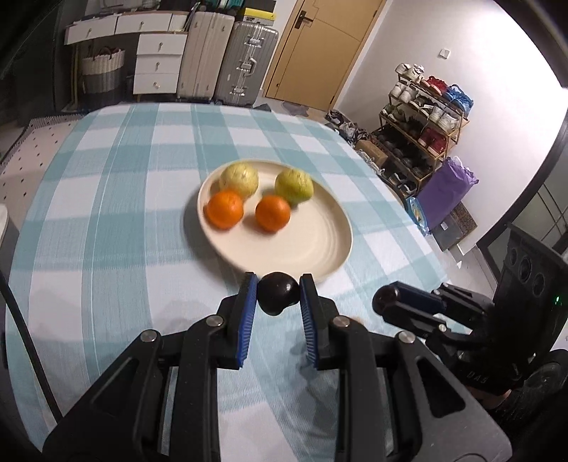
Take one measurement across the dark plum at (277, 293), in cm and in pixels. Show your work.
True size ≈ 2.3 cm
Opposite edges: (266, 274), (286, 308)
Apparent size = √((286 − 266)² + (308 − 274)²) = 39 px
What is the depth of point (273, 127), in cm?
52.4
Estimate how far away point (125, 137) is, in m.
0.321
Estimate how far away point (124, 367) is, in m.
0.047
